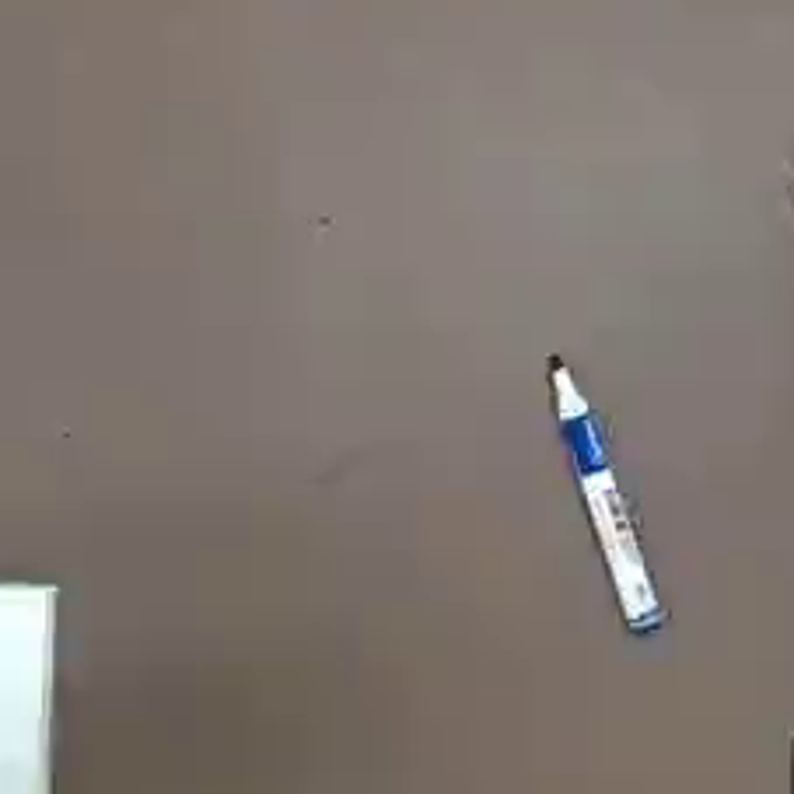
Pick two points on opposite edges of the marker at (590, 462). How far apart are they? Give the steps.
Real span ≈ 13.6 cm
Endpoints: (553, 358), (650, 632)
Span in pixels = √((650 - 553)² + (632 - 358)²) = 291 px
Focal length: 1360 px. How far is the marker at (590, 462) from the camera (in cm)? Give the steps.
Depth = focal length · real span / span in pixels = 1360 · 13.6 / 291 = 63.6 cm
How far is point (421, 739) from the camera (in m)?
0.64
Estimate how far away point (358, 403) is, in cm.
64.1
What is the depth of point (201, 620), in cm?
63.1
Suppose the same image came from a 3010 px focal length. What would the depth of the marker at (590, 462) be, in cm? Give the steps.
Depth = focal length · real span / span in pixels = 3010 · 13.6 / 291 = 140.7 cm
